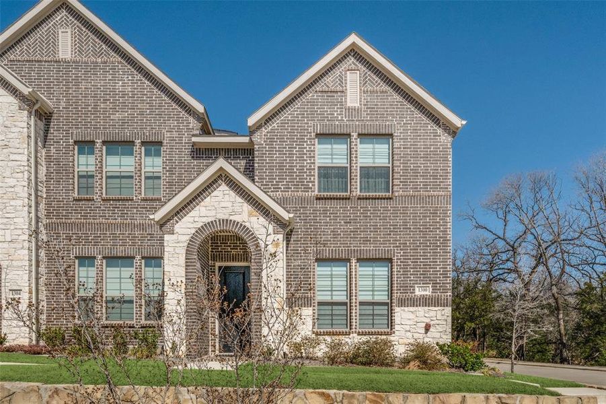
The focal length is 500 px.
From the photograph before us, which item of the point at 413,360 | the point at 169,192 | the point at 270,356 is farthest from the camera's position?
the point at 169,192

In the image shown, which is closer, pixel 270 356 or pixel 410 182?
pixel 270 356

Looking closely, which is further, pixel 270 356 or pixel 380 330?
pixel 380 330

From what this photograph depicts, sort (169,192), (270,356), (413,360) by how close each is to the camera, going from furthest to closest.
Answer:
(169,192) → (413,360) → (270,356)

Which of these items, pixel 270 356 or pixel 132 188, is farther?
pixel 132 188

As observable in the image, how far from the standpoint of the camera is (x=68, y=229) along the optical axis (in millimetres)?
15695

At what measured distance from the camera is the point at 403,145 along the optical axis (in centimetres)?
1555

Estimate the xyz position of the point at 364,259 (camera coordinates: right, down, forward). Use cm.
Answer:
(186, 175, 1537)

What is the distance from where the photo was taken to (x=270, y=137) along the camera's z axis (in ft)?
51.0

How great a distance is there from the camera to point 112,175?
1594cm

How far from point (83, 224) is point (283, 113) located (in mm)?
7117

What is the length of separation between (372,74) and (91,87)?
8.89 meters

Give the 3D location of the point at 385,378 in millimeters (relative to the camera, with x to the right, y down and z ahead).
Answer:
(1661, 3559, 10211)

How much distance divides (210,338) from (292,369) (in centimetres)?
456

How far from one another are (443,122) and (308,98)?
4247 millimetres

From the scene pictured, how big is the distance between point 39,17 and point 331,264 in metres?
12.1

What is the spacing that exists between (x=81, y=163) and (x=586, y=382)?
1645cm

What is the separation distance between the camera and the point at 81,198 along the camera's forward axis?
15750mm

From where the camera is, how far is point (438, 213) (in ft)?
50.8

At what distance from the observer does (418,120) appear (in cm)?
1564

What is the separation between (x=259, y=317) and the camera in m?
13.4

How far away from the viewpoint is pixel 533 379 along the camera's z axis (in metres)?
12.0

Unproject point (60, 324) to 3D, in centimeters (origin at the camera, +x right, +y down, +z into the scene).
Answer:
(-730, 370, 1521)
